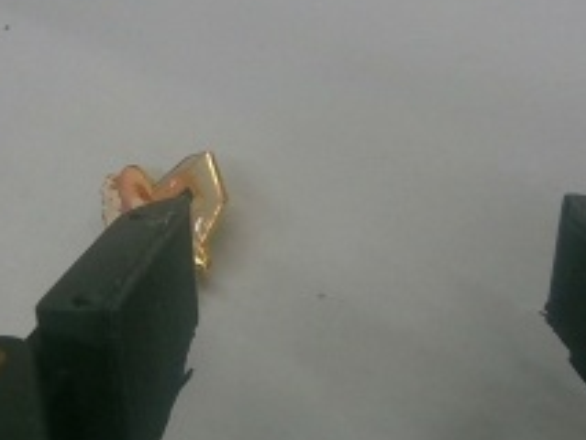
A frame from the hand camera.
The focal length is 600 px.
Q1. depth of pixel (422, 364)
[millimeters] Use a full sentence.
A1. Looking through the camera, pixel (422, 364) is about 117 mm away.

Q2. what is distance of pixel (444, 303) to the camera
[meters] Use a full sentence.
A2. The range from the camera to pixel (444, 303) is 0.123 m.

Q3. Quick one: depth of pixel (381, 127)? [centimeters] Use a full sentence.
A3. Seen from the camera, pixel (381, 127) lies at a depth of 14.9 cm.

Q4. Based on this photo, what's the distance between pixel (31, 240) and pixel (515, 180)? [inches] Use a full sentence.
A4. The 3D distance between pixel (31, 240) and pixel (515, 180) comes to 4.5 in.

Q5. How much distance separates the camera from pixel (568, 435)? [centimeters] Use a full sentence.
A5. The camera is separated from pixel (568, 435) by 10.6 cm.

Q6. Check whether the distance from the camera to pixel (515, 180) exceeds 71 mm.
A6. Yes

